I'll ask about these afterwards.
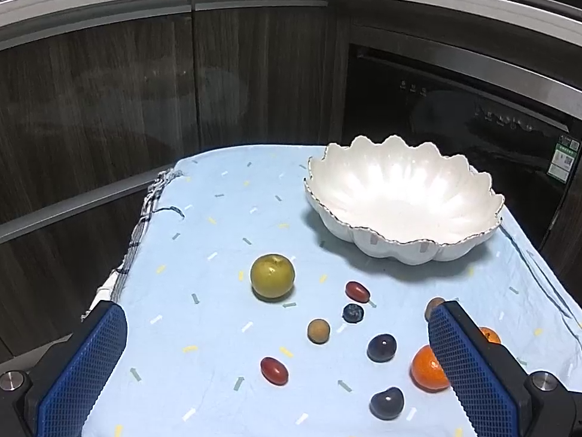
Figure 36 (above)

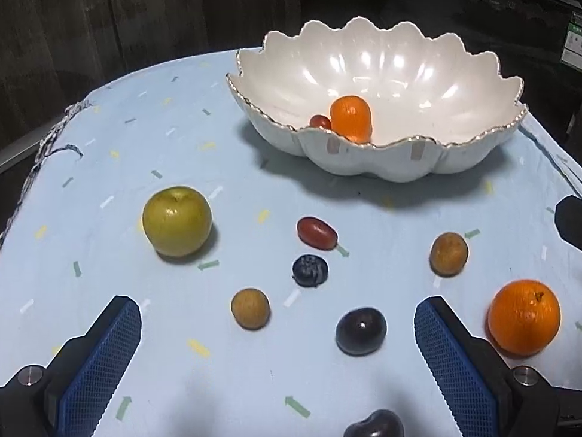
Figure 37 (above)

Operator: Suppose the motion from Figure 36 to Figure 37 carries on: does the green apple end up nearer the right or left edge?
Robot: left
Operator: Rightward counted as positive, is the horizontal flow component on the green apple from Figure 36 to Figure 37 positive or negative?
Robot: negative
